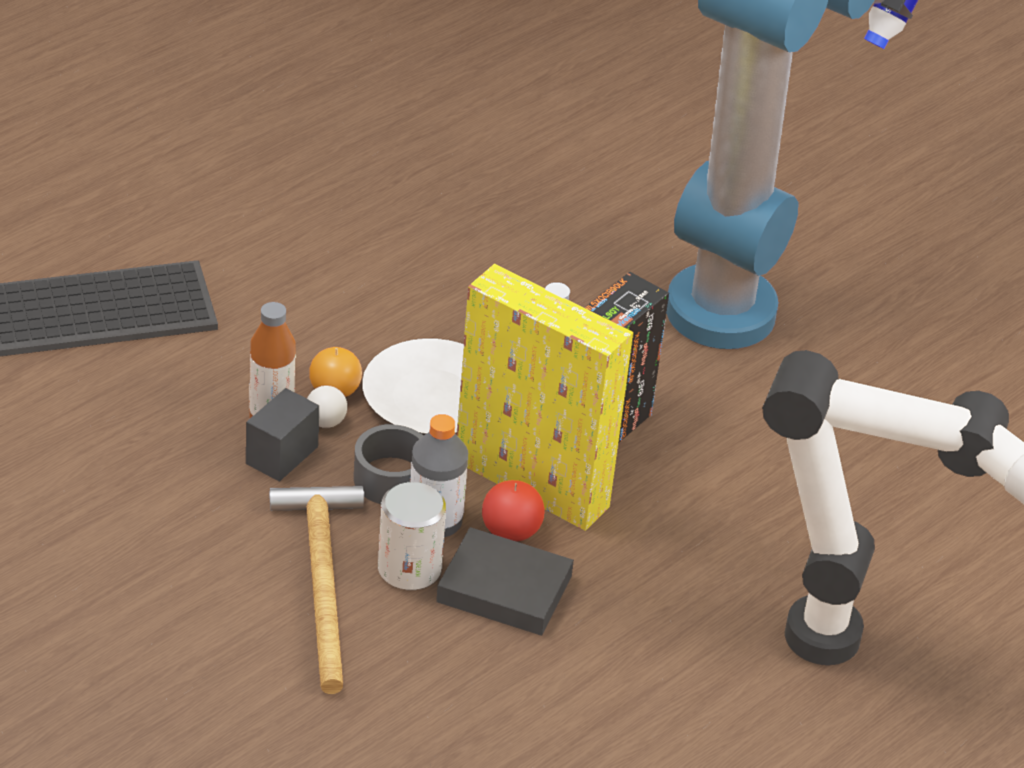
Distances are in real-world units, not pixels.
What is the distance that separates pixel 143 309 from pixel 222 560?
0.44 meters

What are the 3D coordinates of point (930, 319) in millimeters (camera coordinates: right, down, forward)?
(553, -85, 3617)

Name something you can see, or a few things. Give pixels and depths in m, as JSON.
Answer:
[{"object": "keyboard", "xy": [104, 308], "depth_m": 3.485}, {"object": "hammer", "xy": [322, 566], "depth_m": 3.160}]

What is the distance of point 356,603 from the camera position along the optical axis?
3.15 metres

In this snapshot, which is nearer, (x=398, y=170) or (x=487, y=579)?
(x=487, y=579)

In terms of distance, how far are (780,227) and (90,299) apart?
0.88 m

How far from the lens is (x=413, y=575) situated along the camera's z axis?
124.26 inches

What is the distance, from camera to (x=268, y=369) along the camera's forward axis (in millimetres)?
3295

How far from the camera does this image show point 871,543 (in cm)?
308.4

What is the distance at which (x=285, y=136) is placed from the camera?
381.3 cm

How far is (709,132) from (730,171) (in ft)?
1.71

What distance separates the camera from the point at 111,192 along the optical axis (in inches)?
145.32

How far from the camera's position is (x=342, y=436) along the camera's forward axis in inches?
132.46

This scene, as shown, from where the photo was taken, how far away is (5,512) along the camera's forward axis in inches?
126.92

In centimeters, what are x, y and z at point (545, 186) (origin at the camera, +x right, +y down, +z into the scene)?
(4.6, -27.2, 377.2)

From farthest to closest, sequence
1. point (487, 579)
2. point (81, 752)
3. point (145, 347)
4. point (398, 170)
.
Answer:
point (398, 170), point (145, 347), point (487, 579), point (81, 752)

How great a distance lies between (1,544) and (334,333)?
0.55 meters

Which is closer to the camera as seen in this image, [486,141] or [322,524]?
[322,524]
